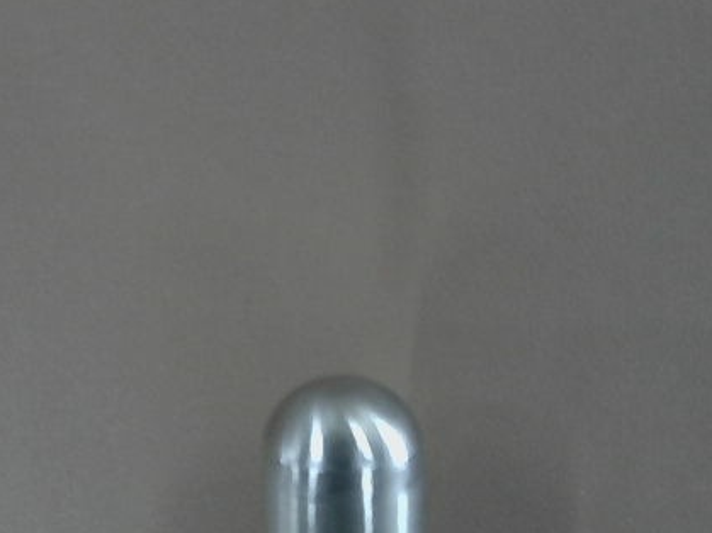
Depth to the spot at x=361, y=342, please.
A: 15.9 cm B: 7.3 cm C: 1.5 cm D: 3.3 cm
A
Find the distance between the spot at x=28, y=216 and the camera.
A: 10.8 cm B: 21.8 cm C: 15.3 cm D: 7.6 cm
C
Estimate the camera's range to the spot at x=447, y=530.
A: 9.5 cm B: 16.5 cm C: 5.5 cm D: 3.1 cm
B
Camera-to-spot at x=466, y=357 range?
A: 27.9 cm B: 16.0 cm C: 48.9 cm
B
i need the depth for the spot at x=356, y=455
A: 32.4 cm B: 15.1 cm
B
